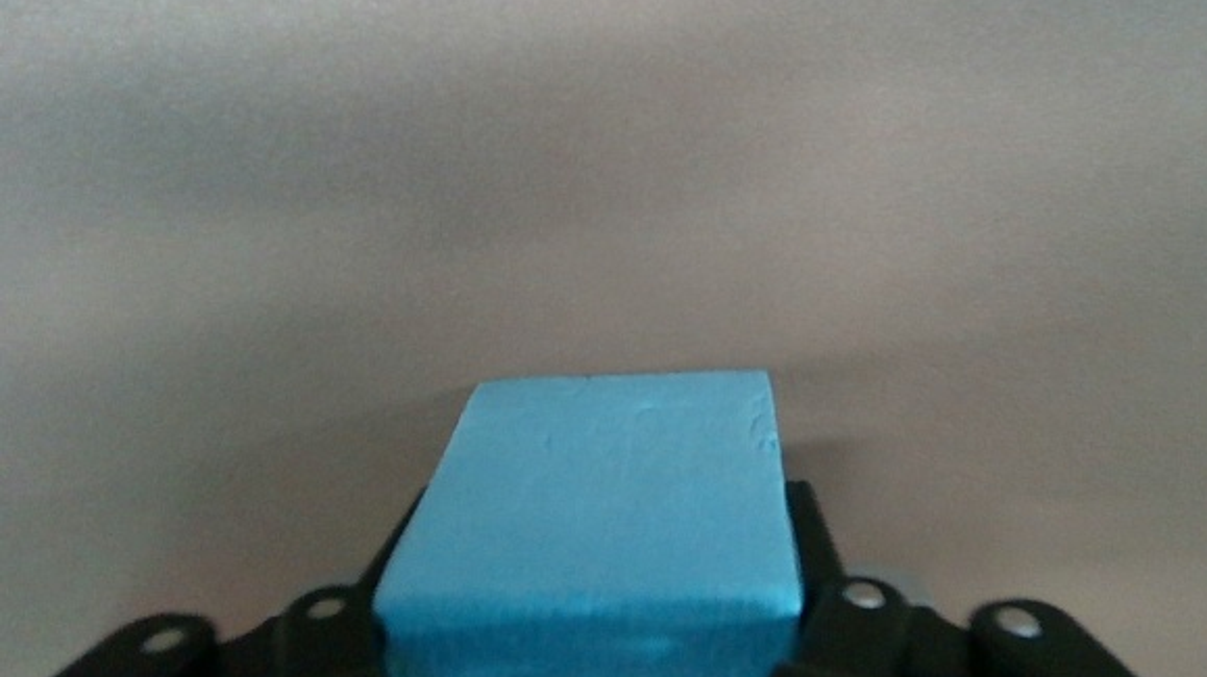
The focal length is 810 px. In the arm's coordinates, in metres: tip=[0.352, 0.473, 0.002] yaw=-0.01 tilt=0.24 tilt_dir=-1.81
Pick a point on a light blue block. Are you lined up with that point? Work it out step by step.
Light blue block: pixel (595, 498)
Going straight down, the gripper lands at: (623, 485)
Error right in the image ~ 0.000 m
Error up in the image ~ 0.026 m
Image right, in the arm's axes = (cos(yaw), sin(yaw)) = (cos(-0.01), sin(-0.01)) = (1.000, -0.010)
Image up, in the arm's axes = (-sin(yaw), cos(yaw)) = (0.010, 1.000)
Move = error right * image right + error up * image up = 0.000 * (1.000, -0.010) + 0.026 * (0.010, 1.000) = (0.000, 0.026) m
Goal = tip + move = (0.352, 0.473) + (0.000, 0.026) = (0.352, 0.499) m
Distance to move = sqrt(0.000**2 + 0.026**2) = 0.026 m
Lined up (within 0.02 m)? 0.026 >= 0.02, so no
